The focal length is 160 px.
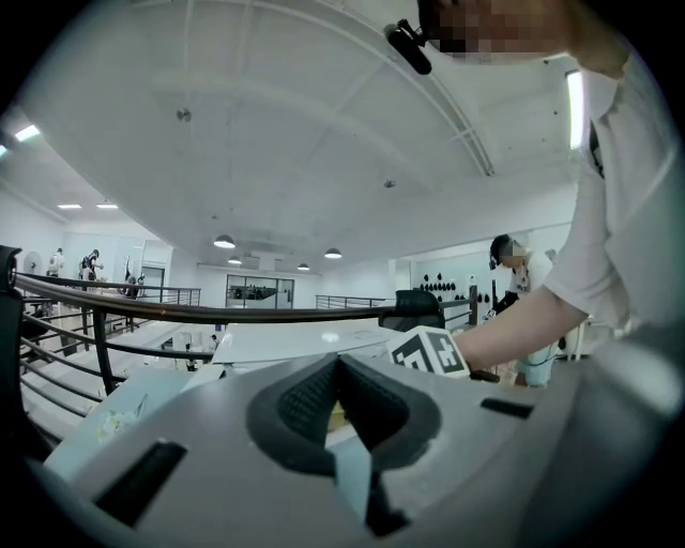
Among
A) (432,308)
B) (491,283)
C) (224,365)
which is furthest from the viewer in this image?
(491,283)

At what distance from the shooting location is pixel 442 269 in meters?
4.769

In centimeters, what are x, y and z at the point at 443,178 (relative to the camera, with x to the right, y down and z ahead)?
(227.3, -211.8, 292.9)

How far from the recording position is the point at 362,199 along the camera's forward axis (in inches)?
153.46

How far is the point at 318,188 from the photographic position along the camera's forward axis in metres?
3.496

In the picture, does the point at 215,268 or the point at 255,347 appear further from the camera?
the point at 215,268

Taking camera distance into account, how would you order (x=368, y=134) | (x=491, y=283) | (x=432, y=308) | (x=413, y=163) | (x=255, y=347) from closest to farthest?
(x=255, y=347) → (x=432, y=308) → (x=368, y=134) → (x=413, y=163) → (x=491, y=283)

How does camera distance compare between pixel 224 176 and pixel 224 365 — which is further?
pixel 224 176

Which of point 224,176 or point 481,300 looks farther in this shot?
point 481,300

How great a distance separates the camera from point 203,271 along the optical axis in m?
5.192

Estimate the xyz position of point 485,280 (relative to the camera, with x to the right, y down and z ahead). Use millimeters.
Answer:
(4129, 219, 3723)

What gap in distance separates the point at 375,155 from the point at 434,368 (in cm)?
336.6

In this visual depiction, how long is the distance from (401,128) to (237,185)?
349.8 cm

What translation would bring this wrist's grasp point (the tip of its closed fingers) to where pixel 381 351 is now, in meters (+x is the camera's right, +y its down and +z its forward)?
(0.084, 0.126, 0.233)

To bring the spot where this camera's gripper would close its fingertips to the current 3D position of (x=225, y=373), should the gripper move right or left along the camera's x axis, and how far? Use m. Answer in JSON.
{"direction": "left", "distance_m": 0.172}

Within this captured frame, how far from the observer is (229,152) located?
2183mm

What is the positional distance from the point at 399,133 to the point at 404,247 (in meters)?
2.722

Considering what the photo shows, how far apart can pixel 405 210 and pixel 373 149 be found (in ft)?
6.522

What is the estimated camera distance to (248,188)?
3.190 metres

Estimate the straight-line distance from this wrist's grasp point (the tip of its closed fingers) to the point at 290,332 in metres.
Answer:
0.346

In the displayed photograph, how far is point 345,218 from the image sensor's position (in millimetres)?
4716

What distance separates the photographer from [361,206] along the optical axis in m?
4.131

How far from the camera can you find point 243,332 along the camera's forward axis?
14.27 inches

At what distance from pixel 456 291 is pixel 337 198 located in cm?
445.7

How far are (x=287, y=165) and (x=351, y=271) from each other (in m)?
4.078

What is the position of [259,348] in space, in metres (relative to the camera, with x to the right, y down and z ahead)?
(-0.153, 0.141, 0.268)

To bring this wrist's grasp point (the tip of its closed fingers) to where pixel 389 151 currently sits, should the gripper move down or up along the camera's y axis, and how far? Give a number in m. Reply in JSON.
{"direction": "up", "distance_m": 2.240}
